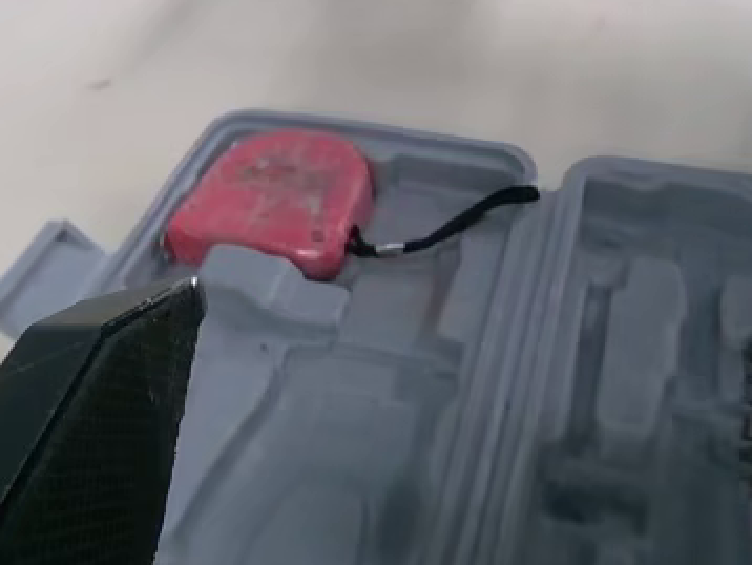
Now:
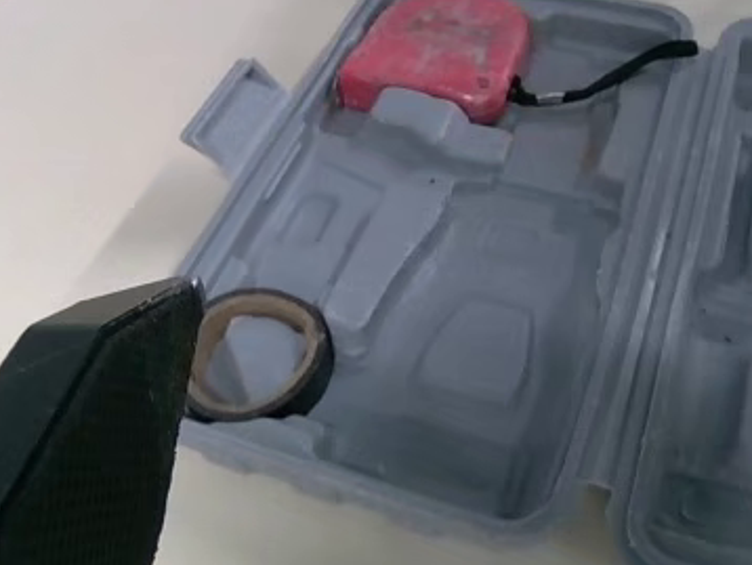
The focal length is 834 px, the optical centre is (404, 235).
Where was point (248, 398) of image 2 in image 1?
out of view
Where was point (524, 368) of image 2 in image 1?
out of view
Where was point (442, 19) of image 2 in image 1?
[278, 166]
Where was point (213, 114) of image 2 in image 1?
[15, 286]
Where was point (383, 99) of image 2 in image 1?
[212, 258]
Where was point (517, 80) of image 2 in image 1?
[356, 230]
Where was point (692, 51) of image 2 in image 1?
[533, 196]
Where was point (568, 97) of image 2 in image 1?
[409, 247]
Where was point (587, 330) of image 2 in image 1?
[423, 518]
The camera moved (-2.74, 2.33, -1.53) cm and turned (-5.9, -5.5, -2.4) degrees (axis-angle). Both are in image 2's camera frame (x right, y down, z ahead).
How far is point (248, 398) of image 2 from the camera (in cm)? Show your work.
Same point in image 1: out of view, so can't triangulate
Estimated depth ≈ 21.9 cm
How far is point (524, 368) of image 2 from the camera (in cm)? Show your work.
Same point in image 1: out of view, so can't triangulate
Estimated depth ≈ 22.0 cm
